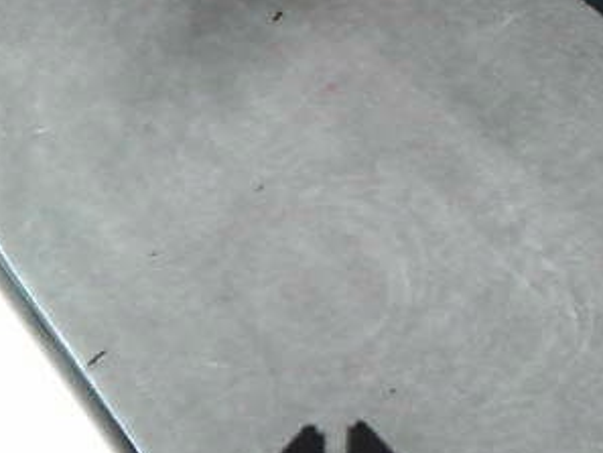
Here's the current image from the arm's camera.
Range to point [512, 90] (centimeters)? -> 34.3 cm
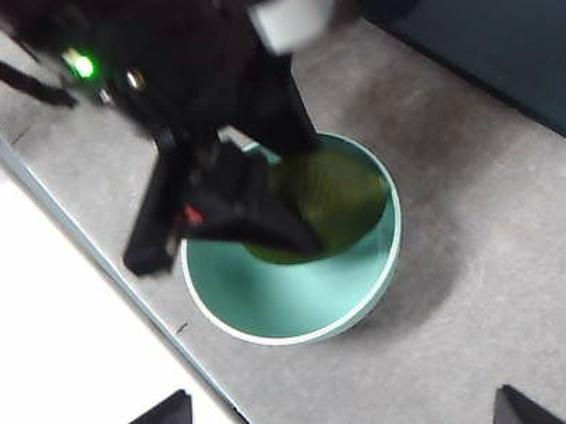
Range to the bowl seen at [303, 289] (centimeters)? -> 36.7 cm
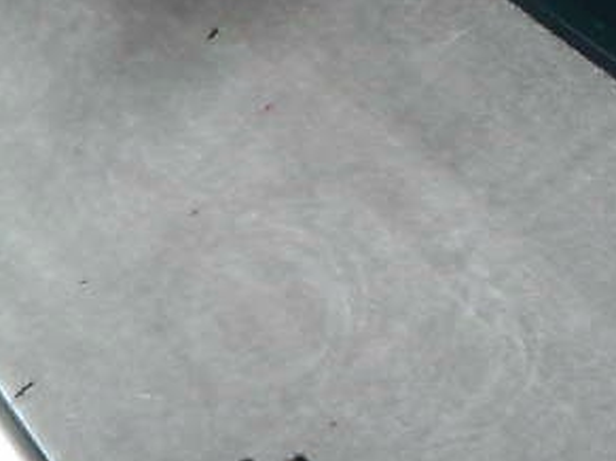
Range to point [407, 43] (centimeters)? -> 36.3 cm
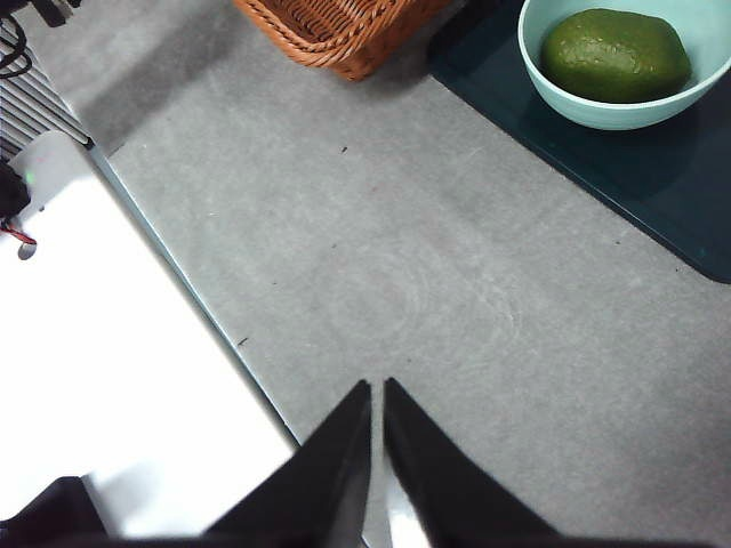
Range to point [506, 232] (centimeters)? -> 33.0 cm
